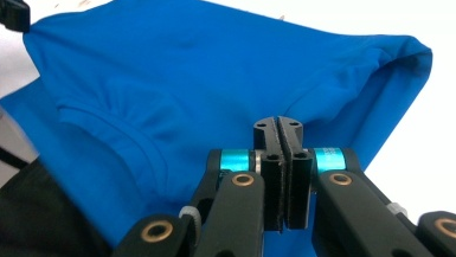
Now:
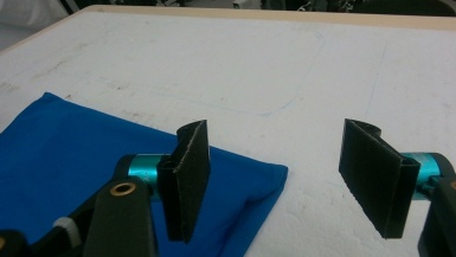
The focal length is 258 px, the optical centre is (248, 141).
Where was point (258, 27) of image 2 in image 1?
out of view
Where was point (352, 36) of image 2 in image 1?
out of view
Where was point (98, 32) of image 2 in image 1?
out of view
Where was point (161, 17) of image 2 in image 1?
out of view
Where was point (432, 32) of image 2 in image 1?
out of view
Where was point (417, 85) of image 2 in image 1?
out of view
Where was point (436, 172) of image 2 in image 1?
on the gripper
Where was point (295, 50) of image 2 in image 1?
out of view
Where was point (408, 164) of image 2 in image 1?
on the gripper
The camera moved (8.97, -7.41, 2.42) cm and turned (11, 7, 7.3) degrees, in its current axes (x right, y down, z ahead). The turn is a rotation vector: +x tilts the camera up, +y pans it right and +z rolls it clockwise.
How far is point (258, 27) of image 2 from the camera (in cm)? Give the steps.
In image 1: out of view, so can't triangulate
Depth by eye ≈ 38.6 cm
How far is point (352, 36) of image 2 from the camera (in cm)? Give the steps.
In image 1: out of view, so can't triangulate
Depth by eye ≈ 33.0 cm
